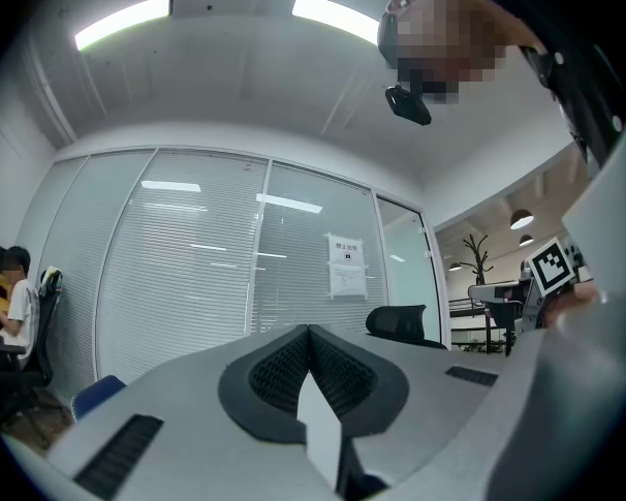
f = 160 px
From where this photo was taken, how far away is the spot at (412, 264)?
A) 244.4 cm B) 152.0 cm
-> B) 152.0 cm
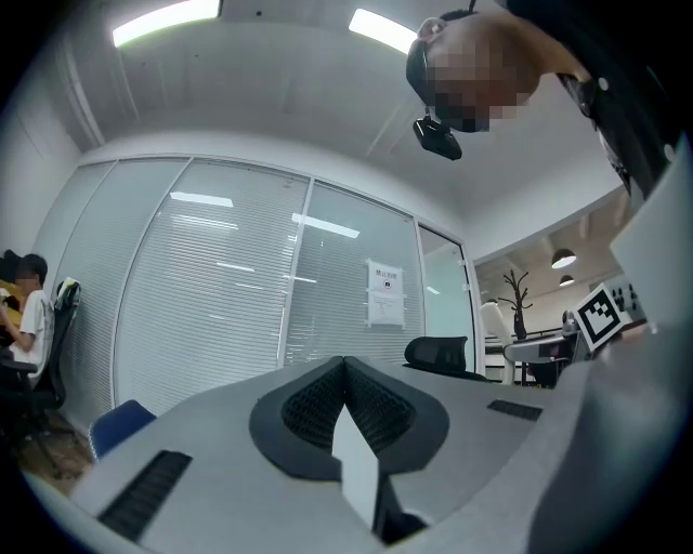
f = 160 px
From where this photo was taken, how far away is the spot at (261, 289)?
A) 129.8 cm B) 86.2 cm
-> B) 86.2 cm
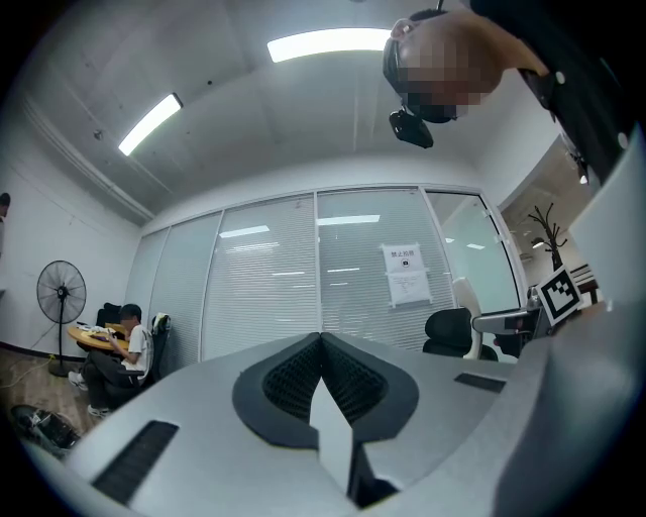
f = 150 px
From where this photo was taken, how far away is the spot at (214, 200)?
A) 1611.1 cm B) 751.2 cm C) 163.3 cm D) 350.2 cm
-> C) 163.3 cm
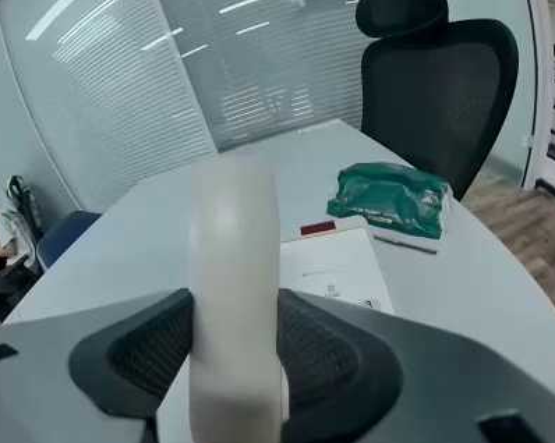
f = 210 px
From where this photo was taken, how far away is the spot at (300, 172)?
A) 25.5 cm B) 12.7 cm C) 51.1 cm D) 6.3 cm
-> C) 51.1 cm
